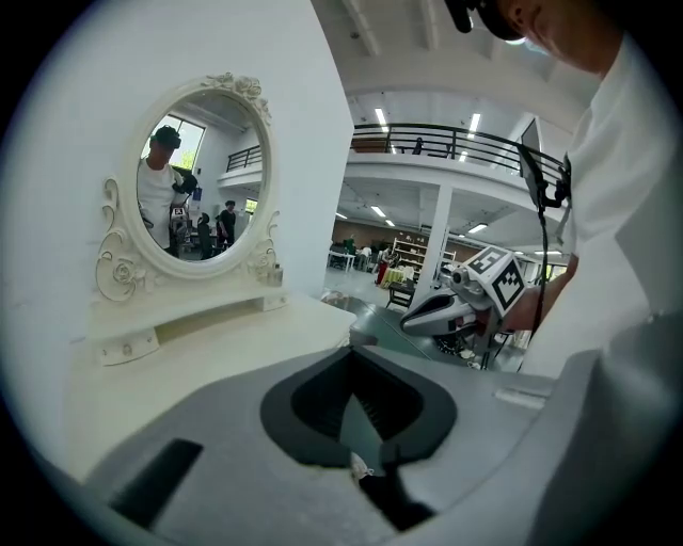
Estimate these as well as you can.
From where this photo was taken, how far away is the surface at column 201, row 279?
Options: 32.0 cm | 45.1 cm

45.1 cm

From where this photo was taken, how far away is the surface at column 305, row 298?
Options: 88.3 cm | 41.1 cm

88.3 cm

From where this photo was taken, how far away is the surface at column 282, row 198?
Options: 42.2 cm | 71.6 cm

71.6 cm

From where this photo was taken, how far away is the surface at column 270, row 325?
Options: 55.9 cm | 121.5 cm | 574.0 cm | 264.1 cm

55.9 cm

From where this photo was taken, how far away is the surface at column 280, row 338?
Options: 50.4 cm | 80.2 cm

50.4 cm

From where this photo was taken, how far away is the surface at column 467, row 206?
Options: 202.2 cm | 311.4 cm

311.4 cm

